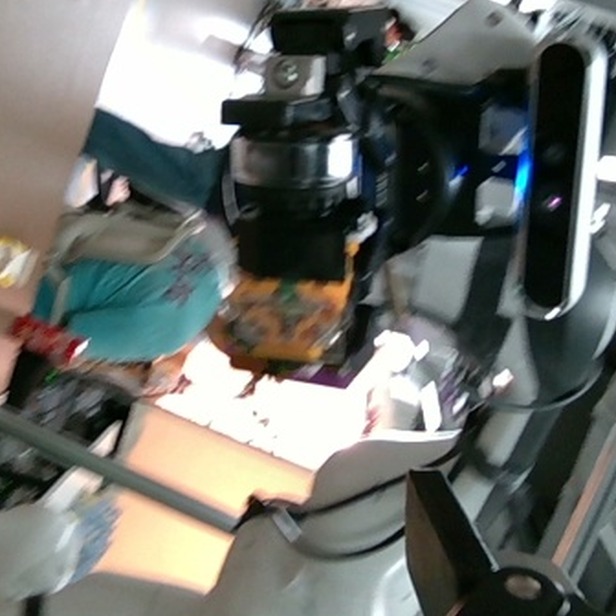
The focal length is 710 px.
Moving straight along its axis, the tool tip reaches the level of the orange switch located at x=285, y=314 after 0.144 metres.
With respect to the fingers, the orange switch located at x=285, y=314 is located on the right.
